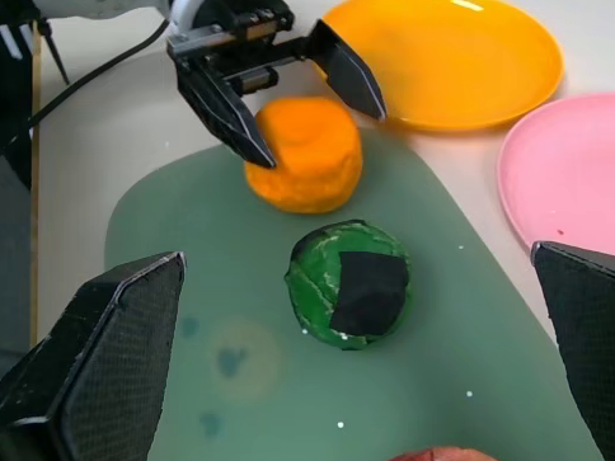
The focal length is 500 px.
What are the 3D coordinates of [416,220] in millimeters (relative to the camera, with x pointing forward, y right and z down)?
(306, 66, -6)

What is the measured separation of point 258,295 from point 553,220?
7.24 inches

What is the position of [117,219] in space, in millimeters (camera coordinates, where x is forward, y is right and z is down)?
(313, -118, -7)

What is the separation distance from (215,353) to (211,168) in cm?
12.8

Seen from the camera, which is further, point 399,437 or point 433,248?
point 433,248

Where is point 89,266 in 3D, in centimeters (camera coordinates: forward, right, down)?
(29.4, -12.7, 2.1)

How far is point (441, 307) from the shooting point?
0.269m

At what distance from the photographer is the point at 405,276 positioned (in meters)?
0.237

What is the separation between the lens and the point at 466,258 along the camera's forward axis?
28.8cm

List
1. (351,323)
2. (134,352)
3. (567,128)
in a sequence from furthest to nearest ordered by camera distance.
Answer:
(567,128), (351,323), (134,352)

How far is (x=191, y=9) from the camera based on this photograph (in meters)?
0.275

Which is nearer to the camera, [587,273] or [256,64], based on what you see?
[587,273]

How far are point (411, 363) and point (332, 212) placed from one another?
10.3 cm

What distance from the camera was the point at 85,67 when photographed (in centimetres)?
41.3

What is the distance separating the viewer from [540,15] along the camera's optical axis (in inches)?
18.03

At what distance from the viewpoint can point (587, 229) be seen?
0.298 metres

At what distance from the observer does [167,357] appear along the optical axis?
0.297ft

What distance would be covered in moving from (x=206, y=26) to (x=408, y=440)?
239 millimetres

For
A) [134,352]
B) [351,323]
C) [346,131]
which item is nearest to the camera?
[134,352]

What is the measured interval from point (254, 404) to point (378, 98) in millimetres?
191

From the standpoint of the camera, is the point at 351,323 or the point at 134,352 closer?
the point at 134,352

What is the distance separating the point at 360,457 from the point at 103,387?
0.609 ft

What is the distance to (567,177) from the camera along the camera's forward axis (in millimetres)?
325
